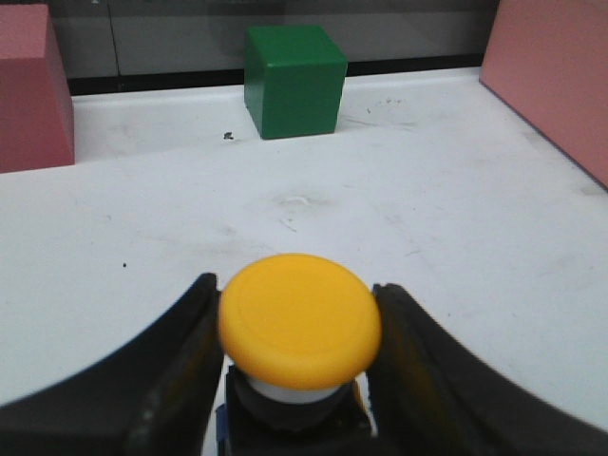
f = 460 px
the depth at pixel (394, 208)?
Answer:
251 mm.
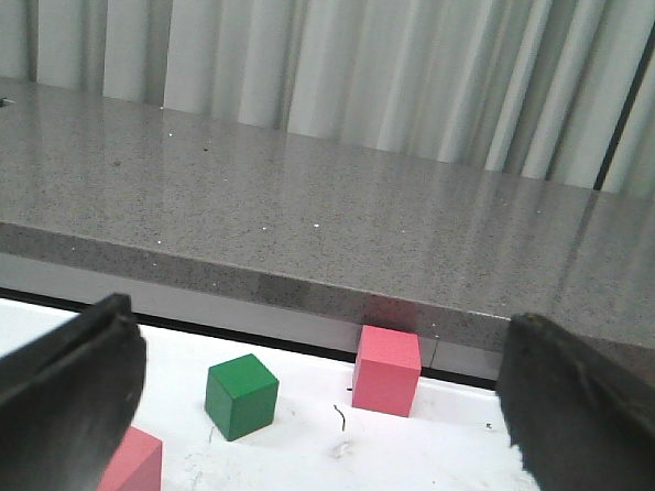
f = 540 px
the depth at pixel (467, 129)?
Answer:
1143 mm.
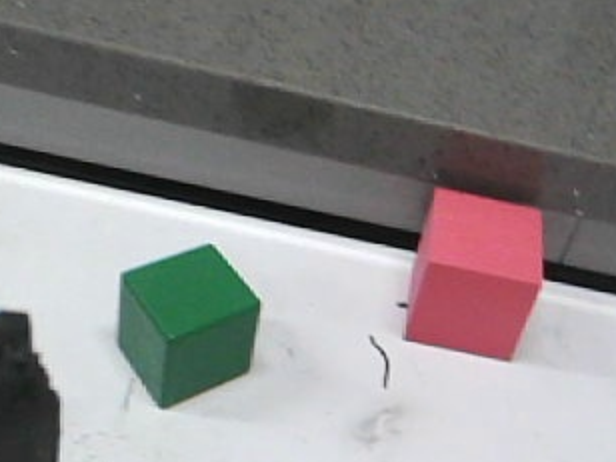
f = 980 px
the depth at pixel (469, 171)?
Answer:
527 mm.
